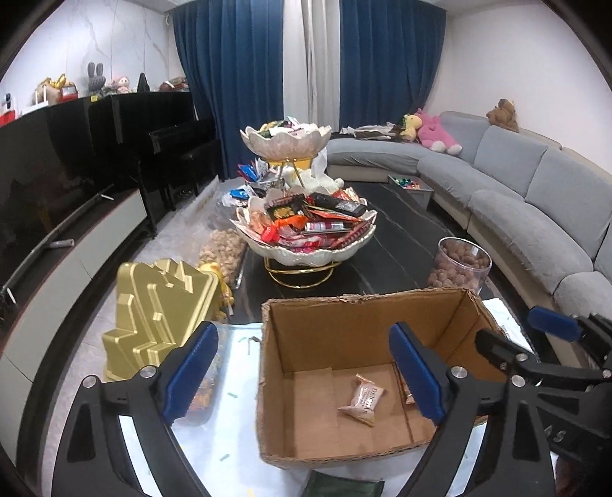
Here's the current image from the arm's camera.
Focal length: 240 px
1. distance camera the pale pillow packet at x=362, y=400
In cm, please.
About 24.1cm from the camera.
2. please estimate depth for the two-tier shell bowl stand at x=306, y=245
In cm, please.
40.7cm, roughly.
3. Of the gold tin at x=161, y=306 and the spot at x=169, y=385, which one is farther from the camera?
The gold tin at x=161, y=306.
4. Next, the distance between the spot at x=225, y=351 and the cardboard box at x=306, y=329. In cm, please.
Just about 17.2cm.
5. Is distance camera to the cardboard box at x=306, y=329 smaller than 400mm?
Yes.
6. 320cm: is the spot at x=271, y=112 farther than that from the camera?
No.
